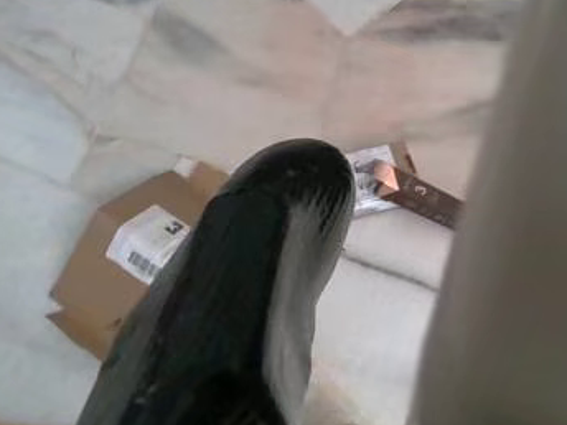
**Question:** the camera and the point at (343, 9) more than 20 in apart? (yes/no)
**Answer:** Yes.

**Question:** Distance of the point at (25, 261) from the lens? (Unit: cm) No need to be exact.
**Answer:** Roughly 87 cm from the viewpoint.

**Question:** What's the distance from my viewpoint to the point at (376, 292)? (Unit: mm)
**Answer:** Depth: 810 mm.

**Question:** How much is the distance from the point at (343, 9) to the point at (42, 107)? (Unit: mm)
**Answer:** 473 mm or so.

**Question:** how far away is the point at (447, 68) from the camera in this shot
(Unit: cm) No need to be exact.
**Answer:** Somewhere near 98 cm.

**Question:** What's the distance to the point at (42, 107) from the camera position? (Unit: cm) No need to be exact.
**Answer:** 98 cm from the camera.

